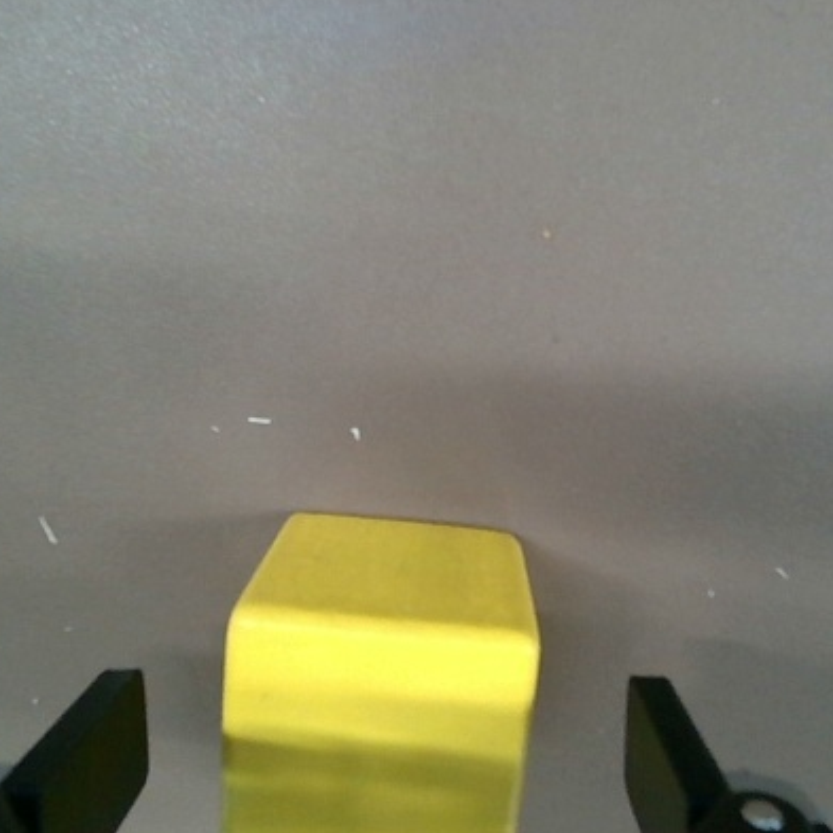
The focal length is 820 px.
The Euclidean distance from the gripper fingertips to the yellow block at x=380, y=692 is 37 mm.
